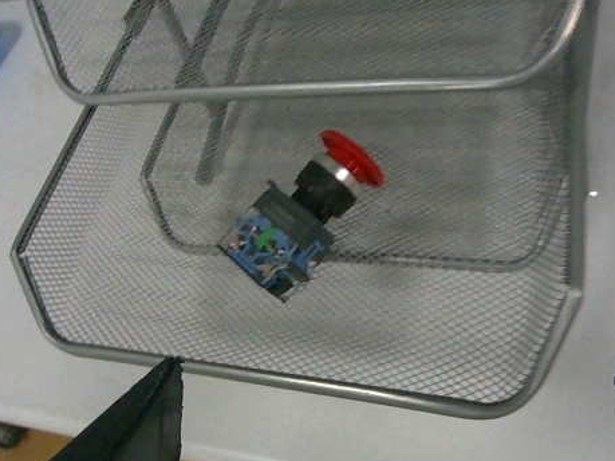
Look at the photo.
Prompt: What's the distance to the spot at pixel (52, 397) from the camera position? Measure in cm. Round it. Leave out the unit.
Response: 38

Prompt: What's the distance to the spot at pixel (324, 457) from the camera position? Measure in cm. Round it. Leave out the unit.
Response: 30

Prompt: What's the distance to the spot at pixel (157, 130) from the camera position? Measure in cm. Round it. Leave out the unit.
Response: 35

Prompt: What's the distance to the spot at pixel (224, 366) from the camera position? Measure in cm. Round it. Leave out the unit.
Response: 24

Prompt: What's the distance to the spot at pixel (43, 6) from the camera position? Measure in cm. Round it. Leave out the unit.
Response: 28

